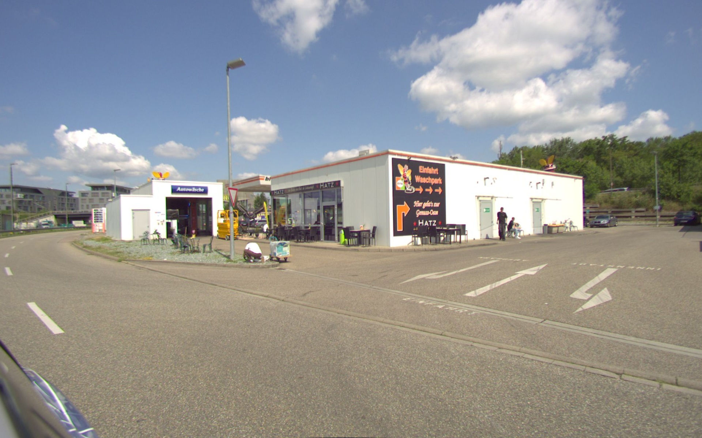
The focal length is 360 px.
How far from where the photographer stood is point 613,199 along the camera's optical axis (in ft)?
154

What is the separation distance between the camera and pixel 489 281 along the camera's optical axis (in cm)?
851

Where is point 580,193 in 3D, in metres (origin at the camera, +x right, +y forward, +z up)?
(19.58, 30.43, 1.99)

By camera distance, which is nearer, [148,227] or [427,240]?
[427,240]

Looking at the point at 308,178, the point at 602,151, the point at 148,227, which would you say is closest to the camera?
the point at 308,178

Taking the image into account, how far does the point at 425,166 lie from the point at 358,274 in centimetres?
954

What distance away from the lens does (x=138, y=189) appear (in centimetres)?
3252

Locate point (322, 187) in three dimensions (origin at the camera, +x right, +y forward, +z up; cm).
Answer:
(-129, 2060, 164)

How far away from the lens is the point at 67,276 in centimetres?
1071

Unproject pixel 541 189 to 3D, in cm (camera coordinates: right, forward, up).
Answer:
(1404, 2609, 193)

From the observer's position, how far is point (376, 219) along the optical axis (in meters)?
17.5

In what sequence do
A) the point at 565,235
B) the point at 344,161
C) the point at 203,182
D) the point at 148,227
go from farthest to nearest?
the point at 203,182 → the point at 148,227 → the point at 565,235 → the point at 344,161

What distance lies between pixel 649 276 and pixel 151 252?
19.1 meters

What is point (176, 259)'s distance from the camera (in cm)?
1470

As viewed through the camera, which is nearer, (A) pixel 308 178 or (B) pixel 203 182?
(A) pixel 308 178

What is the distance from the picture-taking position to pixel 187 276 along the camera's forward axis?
10.4m

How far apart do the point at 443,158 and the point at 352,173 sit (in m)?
4.85

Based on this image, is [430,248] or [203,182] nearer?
[430,248]

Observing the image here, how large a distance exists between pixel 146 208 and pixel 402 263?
75.5ft

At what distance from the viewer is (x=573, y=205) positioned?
29.5 m

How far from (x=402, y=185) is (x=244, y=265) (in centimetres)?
830

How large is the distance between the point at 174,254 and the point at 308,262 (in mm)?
7055

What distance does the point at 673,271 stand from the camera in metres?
8.64
